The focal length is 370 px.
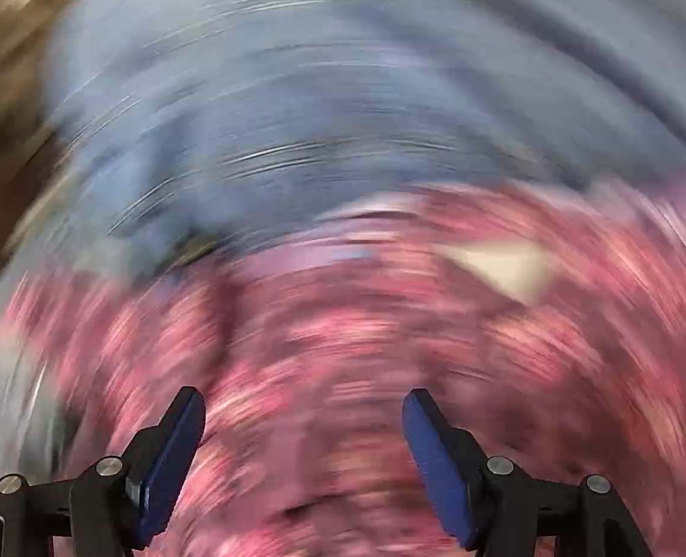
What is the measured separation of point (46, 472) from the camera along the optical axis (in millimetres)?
253

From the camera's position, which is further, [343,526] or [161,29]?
[161,29]

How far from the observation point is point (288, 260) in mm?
359

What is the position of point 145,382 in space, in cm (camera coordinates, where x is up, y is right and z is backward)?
(-9.5, -17.9, -29.2)

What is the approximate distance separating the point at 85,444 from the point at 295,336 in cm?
24.9

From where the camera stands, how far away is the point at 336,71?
25.6cm

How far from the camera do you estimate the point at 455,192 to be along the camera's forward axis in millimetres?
274

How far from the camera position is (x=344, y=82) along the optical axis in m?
0.260

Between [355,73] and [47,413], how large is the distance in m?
0.453

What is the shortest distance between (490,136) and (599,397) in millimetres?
192

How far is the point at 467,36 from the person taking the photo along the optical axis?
0.214 metres

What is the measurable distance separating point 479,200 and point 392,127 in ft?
0.284

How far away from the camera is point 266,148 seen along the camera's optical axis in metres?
0.320

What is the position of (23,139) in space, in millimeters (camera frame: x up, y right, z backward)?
(255, -540, -424)

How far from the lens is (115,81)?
349 mm

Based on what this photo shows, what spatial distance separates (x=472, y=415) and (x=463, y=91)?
0.716ft

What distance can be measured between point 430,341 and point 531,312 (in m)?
0.066

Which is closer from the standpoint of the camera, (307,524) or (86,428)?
(307,524)

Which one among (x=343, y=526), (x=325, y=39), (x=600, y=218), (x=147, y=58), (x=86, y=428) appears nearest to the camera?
(x=343, y=526)

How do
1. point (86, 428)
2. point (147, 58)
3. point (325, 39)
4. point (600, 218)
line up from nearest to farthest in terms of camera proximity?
point (600, 218), point (325, 39), point (86, 428), point (147, 58)

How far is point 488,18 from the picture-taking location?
20.0cm

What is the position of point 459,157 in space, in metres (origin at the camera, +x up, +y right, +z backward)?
(0.093, 0.092, -0.265)

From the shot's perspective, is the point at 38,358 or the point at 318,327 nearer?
the point at 318,327
